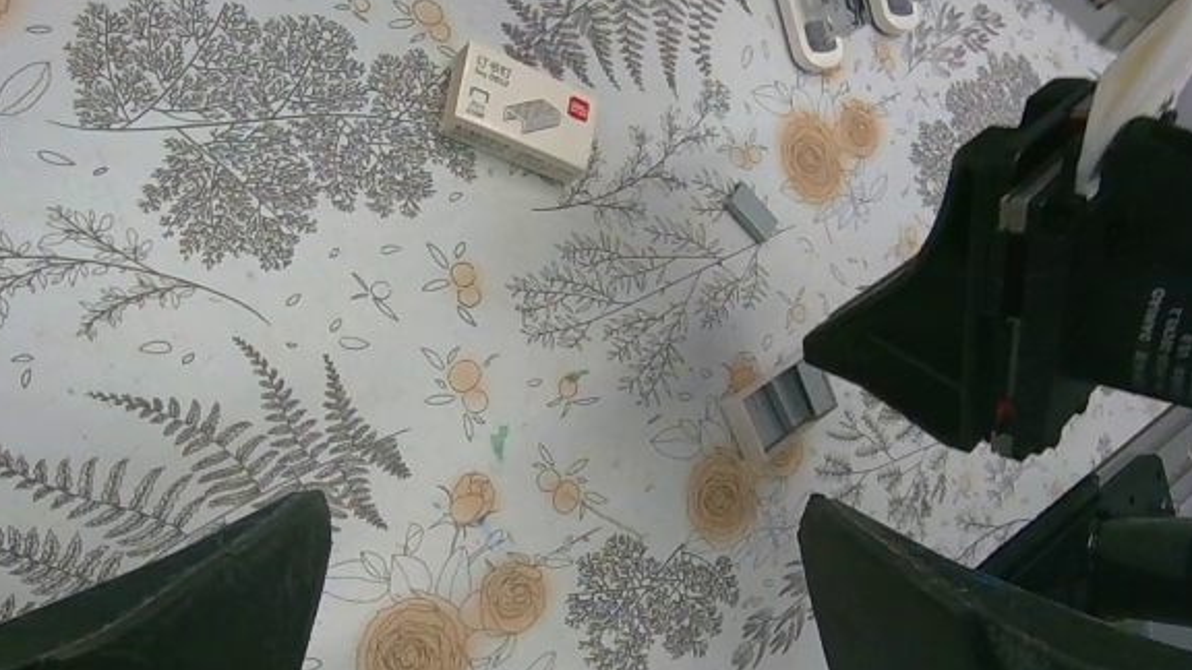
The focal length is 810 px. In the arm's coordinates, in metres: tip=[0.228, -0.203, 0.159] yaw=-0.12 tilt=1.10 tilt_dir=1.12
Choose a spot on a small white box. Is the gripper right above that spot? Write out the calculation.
Small white box: at (510, 110)
Where the gripper would land: (341, 513)
Offset right in the image ≈ 0.047 m
Offset up in the image ≈ 0.144 m
Image right, in the arm's axes = (cos(yaw), sin(yaw)) = (cos(-0.12), sin(-0.12)) = (0.993, -0.120)
Image up, in the arm's axes = (-sin(yaw), cos(yaw)) = (0.120, 0.993)
Move = offset right × image right + offset up × image up = 0.047 × (0.993, -0.120) + 0.144 × (0.120, 0.993) = (0.064, 0.137) m
Goal = tip + move = (0.228, -0.203) + (0.064, 0.137) = (0.292, -0.066) m
Distance to move = √(0.064² + 0.137²) = 0.151 m
Lined up (within 0.02 m)? 0.151 ≥ 0.02, so no
